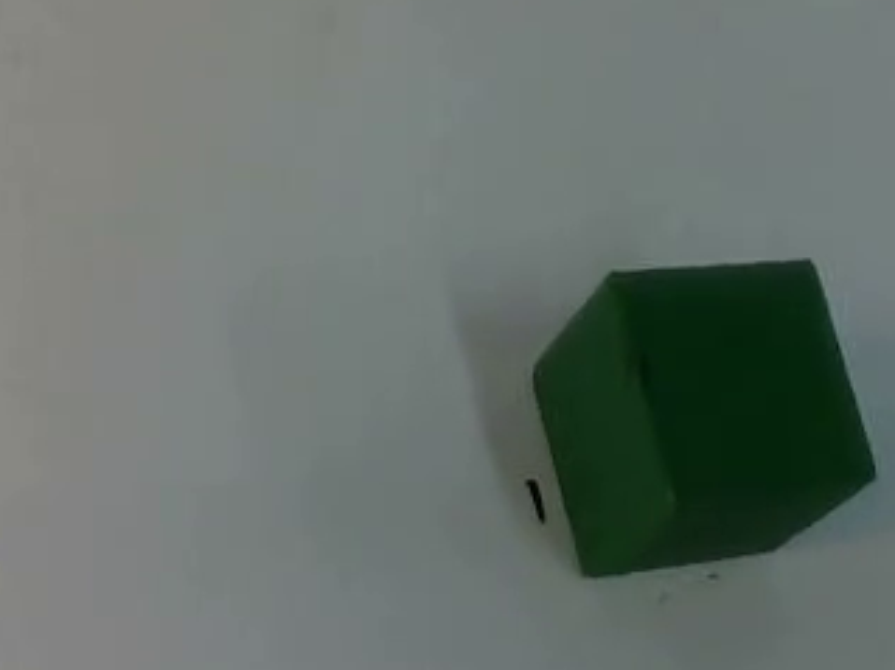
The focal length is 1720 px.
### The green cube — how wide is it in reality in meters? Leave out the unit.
0.066

